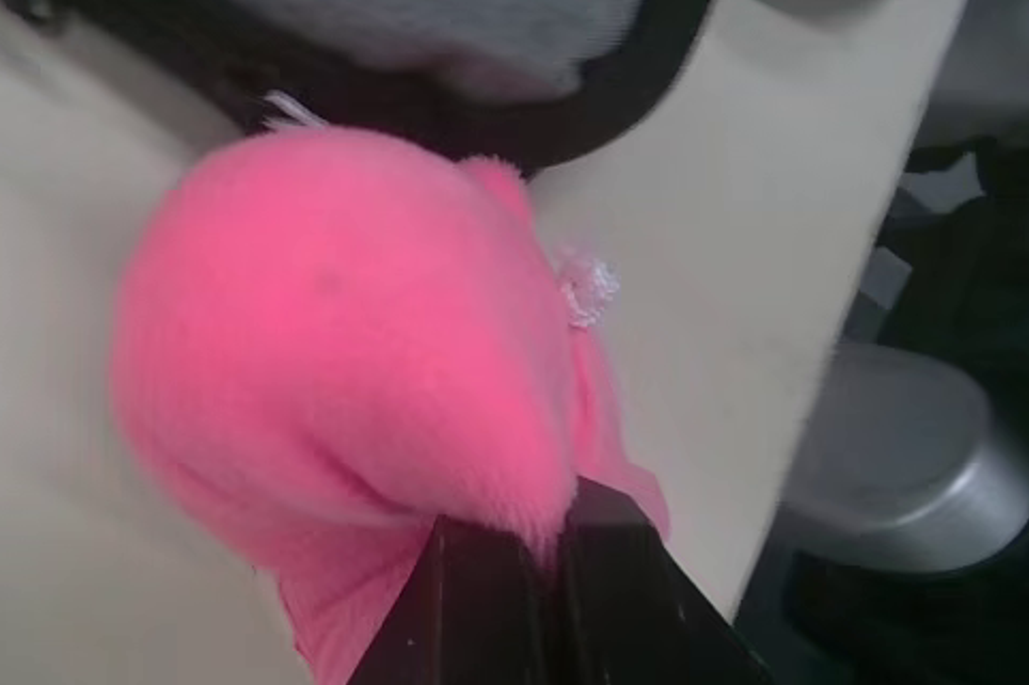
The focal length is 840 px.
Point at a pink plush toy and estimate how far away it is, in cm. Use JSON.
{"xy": [353, 363], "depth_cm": 7.5}
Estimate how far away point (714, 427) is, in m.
0.163
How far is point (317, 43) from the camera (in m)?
0.122
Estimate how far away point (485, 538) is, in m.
0.074
